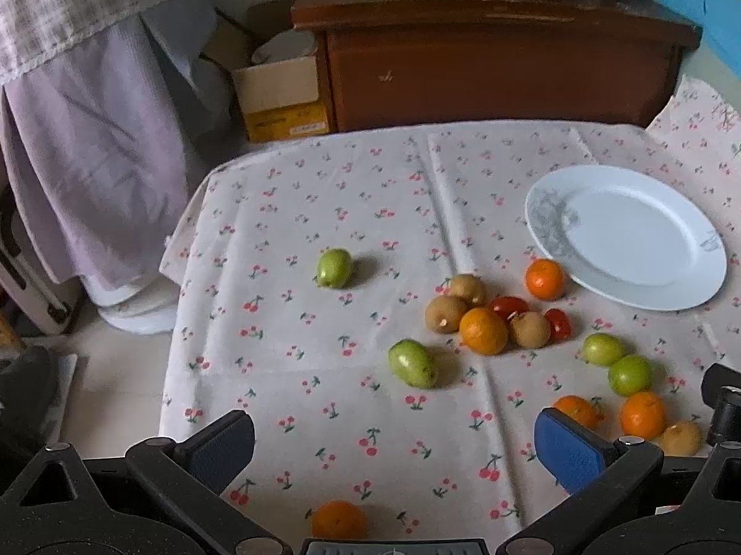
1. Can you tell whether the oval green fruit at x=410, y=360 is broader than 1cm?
yes
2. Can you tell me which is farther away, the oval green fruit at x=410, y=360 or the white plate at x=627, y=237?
Seen from the camera, of the oval green fruit at x=410, y=360 and the white plate at x=627, y=237 the further one is the white plate.
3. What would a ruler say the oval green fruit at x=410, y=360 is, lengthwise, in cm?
Judging from the image, the oval green fruit at x=410, y=360 is about 3.7cm long.
